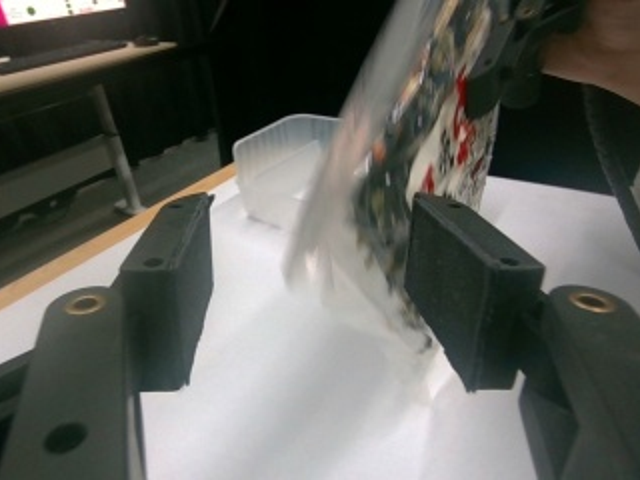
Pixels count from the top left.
Q1. does the spot at pixel column 347, row 349 sit closer to the lens than the spot at pixel column 589, row 357 does
Write 1 for yes and 0 for no.
A1. 0

Q2. How far is the spot at pixel column 513, row 349 located from the spot at pixel column 85, row 73? Round it.
A2. 1.36 m

Q3. What distance separates the spot at pixel column 347, row 349 from the spot at pixel column 203, row 445? Round it.
A3. 0.13 m

